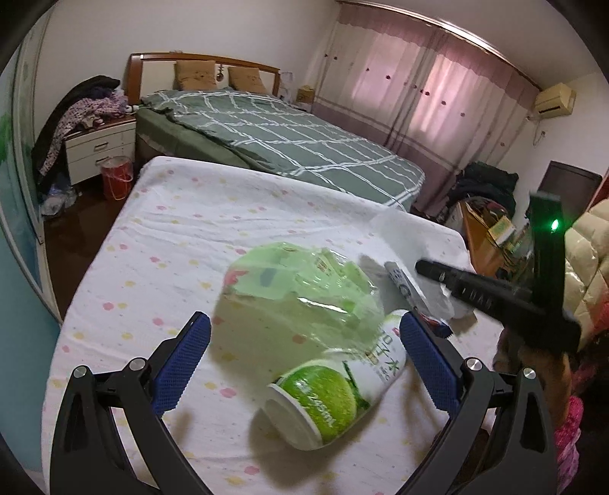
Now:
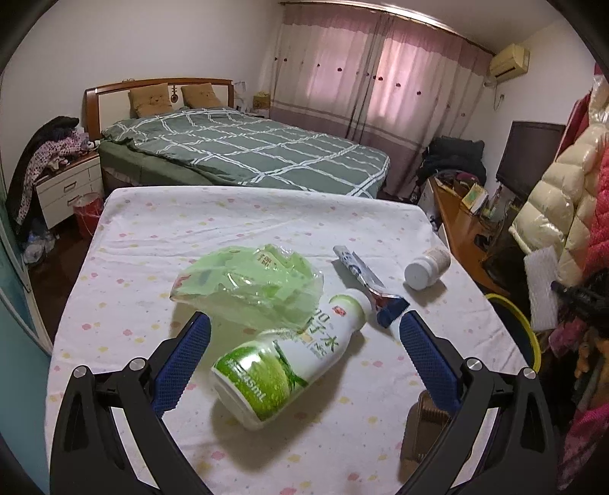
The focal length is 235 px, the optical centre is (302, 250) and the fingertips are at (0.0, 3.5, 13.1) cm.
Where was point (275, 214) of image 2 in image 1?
[328, 216]
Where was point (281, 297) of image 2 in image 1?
[358, 315]
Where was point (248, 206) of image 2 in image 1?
[302, 201]
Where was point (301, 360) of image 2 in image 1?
[368, 383]
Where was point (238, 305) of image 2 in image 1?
[310, 318]
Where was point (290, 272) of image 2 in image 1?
[345, 282]
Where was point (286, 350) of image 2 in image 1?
[355, 372]
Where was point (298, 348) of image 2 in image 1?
[366, 371]
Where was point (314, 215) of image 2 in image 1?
[365, 224]
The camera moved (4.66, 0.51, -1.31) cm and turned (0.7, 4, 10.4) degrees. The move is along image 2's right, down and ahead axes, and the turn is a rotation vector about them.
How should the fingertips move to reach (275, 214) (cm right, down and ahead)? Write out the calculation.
Match in image 1: (328, 216)
Lens distortion: small
Without the rotation = (328, 216) rotated by (-0.7, -4, -10.4) degrees = (305, 216)
Parallax in x = 305 − 275 = 30 px
Pixels from centre = 305 − 302 = 3 px
Depth = (focal length × move right − pixels from centre × move ahead) / parallax = (235 × 4.66 − 3 × (-1.31)) / 30 = (1095.1 − (-3.93)) / 30 = 1099.03 / 30 = 36.6 cm
Right of the camera = (x − centre x) × depth / focal length = (275 − 302) × 36.6 / 235 = -4.2 cm
Down from the camera = (y − centre y) × depth / focal length = (214 − 250) × 36.6 / 235 = -5.6 cm
From the fingertips = (right, down, depth) − fingertips = (-4.2, -5.6, 36.6) − (0.0, 3.5, 13.1) = (-4.2, -9.1, 23.5) cm
Between the fingers? no
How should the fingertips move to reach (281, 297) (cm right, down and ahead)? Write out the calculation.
Match in image 1: (358, 315)
Lens distortion: small
Without the rotation = (358, 315) rotated by (-0.7, -4, -10.4) degrees = (352, 307)
Parallax in x = 352 − 281 = 71 px
Pixels from centre = 352 − 302 = 50 px
Depth = (focal length × move right − pixels from centre × move ahead) / parallax = (235 × 4.66 − 50 × (-1.31)) / 71 = (1095.1 − (-65.5)) / 71 = 1160.6 / 71 = 16.3 cm
Right of the camera = (x − centre x) × depth / focal length = (281 − 302) × 16.3 / 235 = -1.5 cm
Down from the camera = (y − centre y) × depth / focal length = (297 − 250) × 16.3 / 235 = 3.3 cm
From the fingertips = (right, down, depth) − fingertips = (-1.5, 3.3, 16.3) − (0.0, 3.5, 13.1) = (-1.5, -0.2, 3.2) cm
Between the fingers? no
